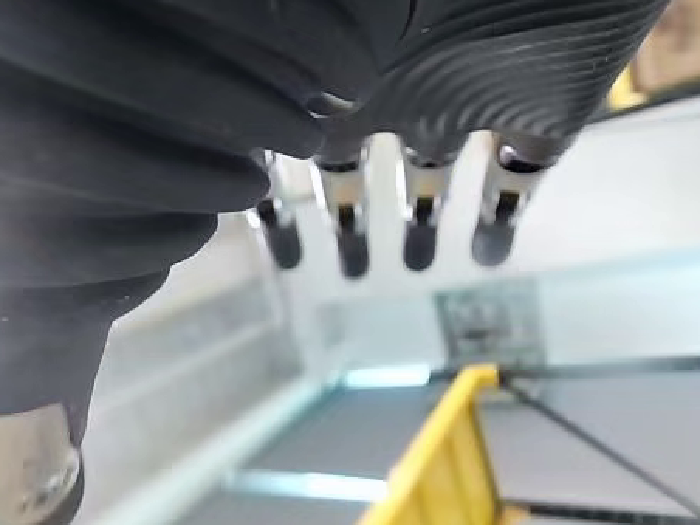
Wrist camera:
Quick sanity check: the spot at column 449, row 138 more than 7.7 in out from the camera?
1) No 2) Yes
1
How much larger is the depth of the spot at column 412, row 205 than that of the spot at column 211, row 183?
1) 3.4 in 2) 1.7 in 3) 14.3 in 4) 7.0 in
1
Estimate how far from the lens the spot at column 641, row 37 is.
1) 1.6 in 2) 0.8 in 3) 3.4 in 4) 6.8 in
3
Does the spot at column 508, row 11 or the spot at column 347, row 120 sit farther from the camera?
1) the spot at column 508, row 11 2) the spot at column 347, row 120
2
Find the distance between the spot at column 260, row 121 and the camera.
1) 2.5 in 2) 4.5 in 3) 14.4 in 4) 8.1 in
1
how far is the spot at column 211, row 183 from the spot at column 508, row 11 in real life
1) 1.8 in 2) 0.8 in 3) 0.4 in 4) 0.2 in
1
